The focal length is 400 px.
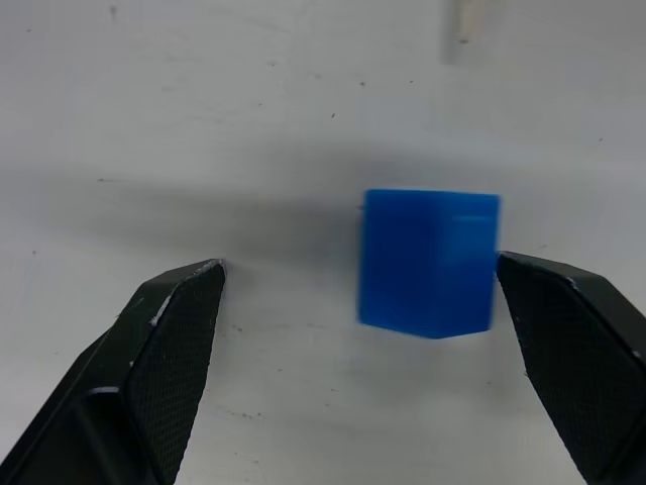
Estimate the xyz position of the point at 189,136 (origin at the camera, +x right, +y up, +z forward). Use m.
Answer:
(-0.035, 0.027, 0.103)

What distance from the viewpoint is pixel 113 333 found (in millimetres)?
63

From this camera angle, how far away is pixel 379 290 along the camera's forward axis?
0.295 feet

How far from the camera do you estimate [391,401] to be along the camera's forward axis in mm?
107

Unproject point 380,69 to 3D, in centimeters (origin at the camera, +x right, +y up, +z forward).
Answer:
(1.5, 4.3, 10.1)

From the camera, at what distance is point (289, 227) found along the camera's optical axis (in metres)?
0.10

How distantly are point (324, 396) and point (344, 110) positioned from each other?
0.252 feet

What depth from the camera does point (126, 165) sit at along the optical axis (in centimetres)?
10.3

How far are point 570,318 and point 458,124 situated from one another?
0.180ft

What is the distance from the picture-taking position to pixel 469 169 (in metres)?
0.10

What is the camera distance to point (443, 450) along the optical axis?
10.6 centimetres

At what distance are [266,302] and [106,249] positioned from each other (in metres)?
0.05

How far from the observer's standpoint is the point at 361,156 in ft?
0.34

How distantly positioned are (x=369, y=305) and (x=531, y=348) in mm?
37

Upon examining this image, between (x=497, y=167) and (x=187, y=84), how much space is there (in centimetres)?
8.3

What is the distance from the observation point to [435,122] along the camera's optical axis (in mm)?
102

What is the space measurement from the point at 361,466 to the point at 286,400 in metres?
0.03

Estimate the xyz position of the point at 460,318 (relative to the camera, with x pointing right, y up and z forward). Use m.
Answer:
(0.030, -0.017, 0.086)
